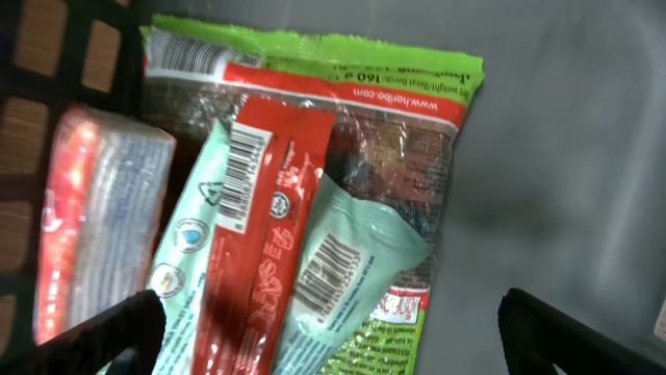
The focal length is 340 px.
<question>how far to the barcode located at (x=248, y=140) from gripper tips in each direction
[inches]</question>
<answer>1.0 inches to the left, then 1.5 inches up, then 1.2 inches forward</answer>
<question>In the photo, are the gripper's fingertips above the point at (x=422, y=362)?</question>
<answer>yep</answer>
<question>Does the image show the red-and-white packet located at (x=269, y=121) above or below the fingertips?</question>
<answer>above</answer>
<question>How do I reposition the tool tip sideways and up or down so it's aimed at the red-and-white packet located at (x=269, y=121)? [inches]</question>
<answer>0.8 inches to the left, then 1.7 inches up</answer>
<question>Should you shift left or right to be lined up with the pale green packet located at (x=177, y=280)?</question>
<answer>left</answer>
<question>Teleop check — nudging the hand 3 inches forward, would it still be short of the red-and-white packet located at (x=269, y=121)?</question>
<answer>nope</answer>
